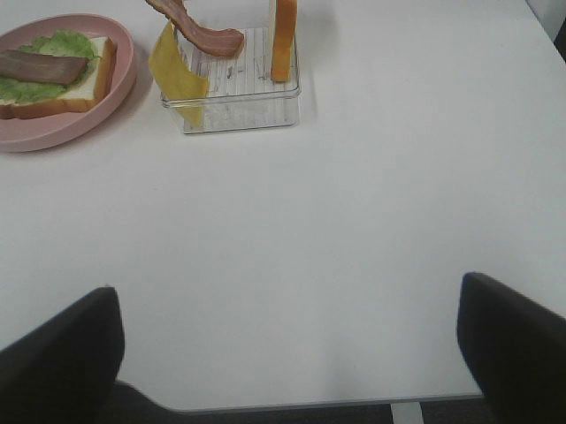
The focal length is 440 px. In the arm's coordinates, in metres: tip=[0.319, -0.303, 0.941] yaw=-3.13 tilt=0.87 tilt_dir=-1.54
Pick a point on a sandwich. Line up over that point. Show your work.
Sandwich: pixel (36, 96)
Spot straight below the gripper: (283, 388)
Error right in the picture ~ -0.254 m
Error up in the picture ~ 0.285 m
Picture right, in the arm's axes = (cos(yaw), sin(yaw)) = (cos(-3.13), sin(-3.13)) = (-1.000, -0.012)
Picture up, in the arm's axes = (-sin(yaw), cos(yaw)) = (0.012, -1.000)
Move = error right * picture right + error up * picture up = -0.254 * (-1.000, -0.012) + 0.285 * (0.012, -1.000) = (0.257, -0.282) m
Target = tip + move = (0.319, -0.303) + (0.257, -0.282) = (0.576, -0.585) m
Distance to move = sqrt(0.257**2 + (-0.282)**2) = 0.382 m
Lined up before the move (within 0.02 m)? 0.382 >= 0.02, so no
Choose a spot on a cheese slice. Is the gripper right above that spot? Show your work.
Cheese slice: pixel (279, 34)
Spot straight below the gripper: (283, 388)
Error right in the picture ~ 0.000 m
Error up in the picture ~ 0.319 m
Picture right, in the arm's axes = (cos(yaw), sin(yaw)) = (cos(-3.13), sin(-3.13)) = (-1.000, -0.012)
Picture up, in the arm's axes = (-sin(yaw), cos(yaw)) = (0.012, -1.000)
Move = error right * picture right + error up * picture up = 0.000 * (-1.000, -0.012) + 0.319 * (0.012, -1.000) = (0.004, -0.319) m
Target = tip + move = (0.319, -0.303) + (0.004, -0.319) = (0.323, -0.622) m
Distance to move = sqrt(0.004**2 + (-0.319)**2) = 0.319 m
Lined up (within 0.02 m)? 0.319 >= 0.02, so no
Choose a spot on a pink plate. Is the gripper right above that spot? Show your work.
Pink plate: pixel (40, 132)
Spot straight below the gripper: (283, 388)
Error right in the picture ~ -0.249 m
Error up in the picture ~ 0.251 m
Picture right, in the arm's axes = (cos(yaw), sin(yaw)) = (cos(-3.13), sin(-3.13)) = (-1.000, -0.012)
Picture up, in the arm's axes = (-sin(yaw), cos(yaw)) = (0.012, -1.000)
Move = error right * picture right + error up * picture up = -0.249 * (-1.000, -0.012) + 0.251 * (0.012, -1.000) = (0.252, -0.248) m
Target = tip + move = (0.319, -0.303) + (0.252, -0.248) = (0.571, -0.551) m
Distance to move = sqrt(0.252**2 + (-0.248)**2) = 0.354 m
Lined up (within 0.02 m)? 0.354 >= 0.02, so no
